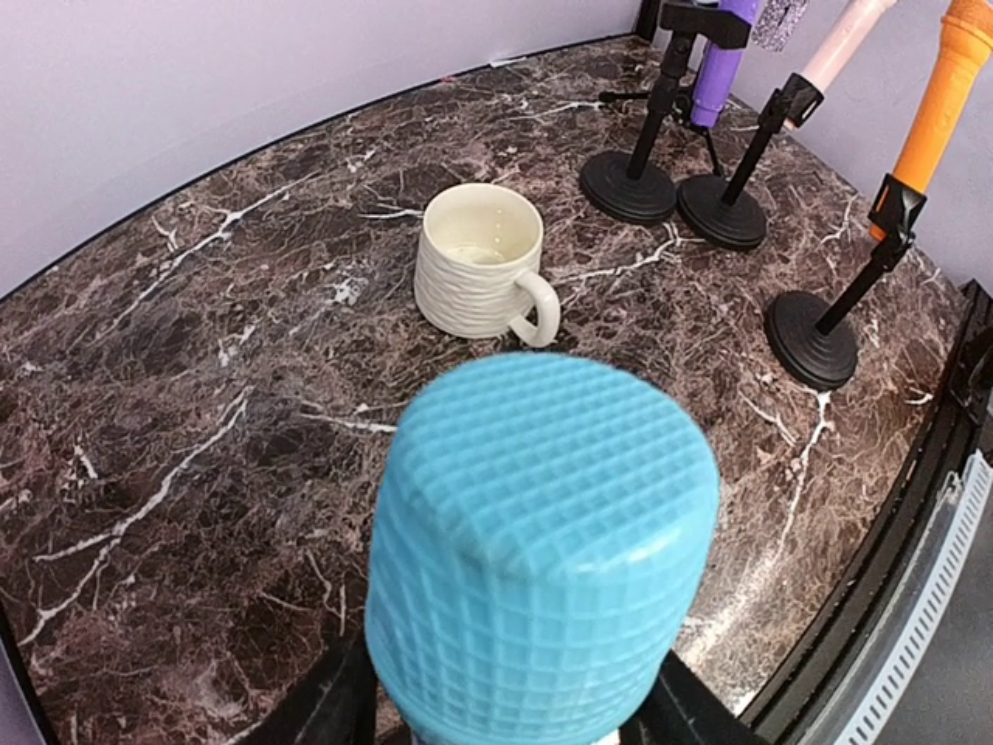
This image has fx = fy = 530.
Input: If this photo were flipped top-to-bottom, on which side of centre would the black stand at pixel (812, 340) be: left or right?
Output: Right
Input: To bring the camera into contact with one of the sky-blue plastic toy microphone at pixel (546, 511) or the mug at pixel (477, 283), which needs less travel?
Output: The sky-blue plastic toy microphone
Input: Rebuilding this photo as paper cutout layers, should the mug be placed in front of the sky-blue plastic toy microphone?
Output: No
